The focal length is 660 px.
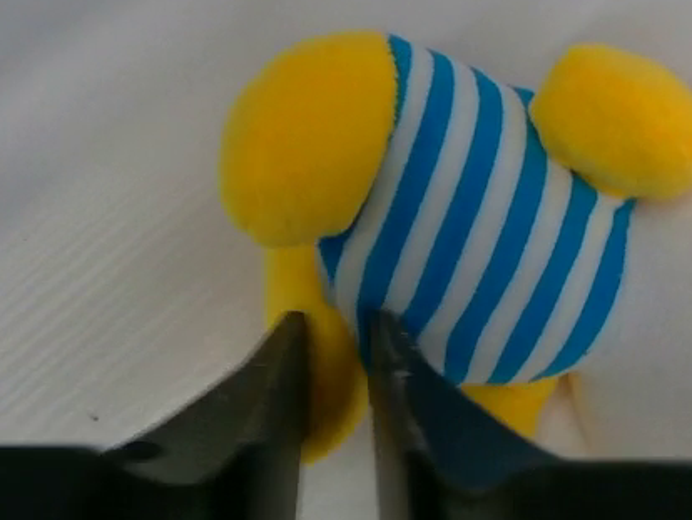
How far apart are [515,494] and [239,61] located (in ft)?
0.587

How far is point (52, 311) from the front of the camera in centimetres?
18.8

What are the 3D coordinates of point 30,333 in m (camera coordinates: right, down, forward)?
(-0.090, 0.021, 0.187)

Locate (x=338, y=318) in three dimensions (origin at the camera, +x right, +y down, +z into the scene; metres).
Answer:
(-0.002, 0.012, 0.135)

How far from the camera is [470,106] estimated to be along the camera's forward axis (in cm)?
12.6

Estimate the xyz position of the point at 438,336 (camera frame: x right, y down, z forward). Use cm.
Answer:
(1.8, 1.5, 13.1)

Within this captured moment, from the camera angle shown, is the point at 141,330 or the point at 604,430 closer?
the point at 604,430

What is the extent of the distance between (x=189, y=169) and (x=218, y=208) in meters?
0.015

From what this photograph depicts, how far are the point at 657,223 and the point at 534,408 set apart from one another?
5.0cm

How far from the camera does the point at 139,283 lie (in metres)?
0.191

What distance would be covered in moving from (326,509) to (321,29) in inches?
5.66

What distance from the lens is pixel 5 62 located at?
197 mm

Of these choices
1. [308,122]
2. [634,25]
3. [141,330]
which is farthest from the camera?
[634,25]

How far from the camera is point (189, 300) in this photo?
191mm

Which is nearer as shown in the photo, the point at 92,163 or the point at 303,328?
the point at 303,328

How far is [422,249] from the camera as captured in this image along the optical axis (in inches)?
4.97

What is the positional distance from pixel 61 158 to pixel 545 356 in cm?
14.8

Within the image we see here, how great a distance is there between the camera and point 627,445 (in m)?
0.152

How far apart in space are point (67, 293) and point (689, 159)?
0.536ft

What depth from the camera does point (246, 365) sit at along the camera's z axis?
4.26 inches

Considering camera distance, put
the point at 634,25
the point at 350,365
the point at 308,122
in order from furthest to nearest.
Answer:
the point at 634,25 → the point at 350,365 → the point at 308,122

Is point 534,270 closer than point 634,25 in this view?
Yes

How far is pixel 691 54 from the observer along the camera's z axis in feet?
0.691
